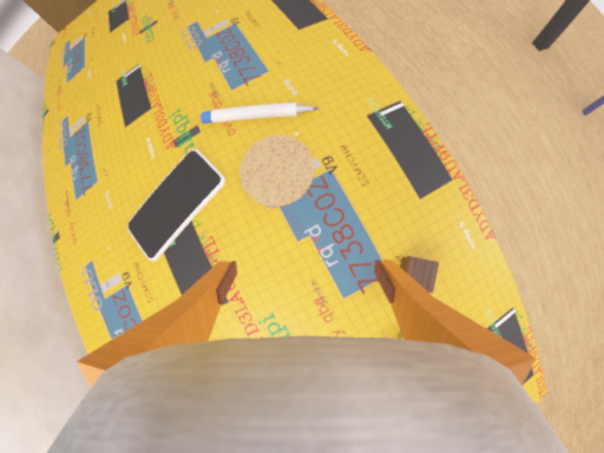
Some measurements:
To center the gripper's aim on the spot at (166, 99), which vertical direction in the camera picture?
up

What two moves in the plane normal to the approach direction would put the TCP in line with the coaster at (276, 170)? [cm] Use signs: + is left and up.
[3.3, 2.7]

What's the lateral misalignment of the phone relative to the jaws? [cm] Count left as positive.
15.8

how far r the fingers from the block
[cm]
17.6

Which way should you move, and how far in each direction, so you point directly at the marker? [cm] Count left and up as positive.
[6.0, 9.7]

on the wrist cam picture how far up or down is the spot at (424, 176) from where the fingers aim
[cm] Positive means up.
2.5

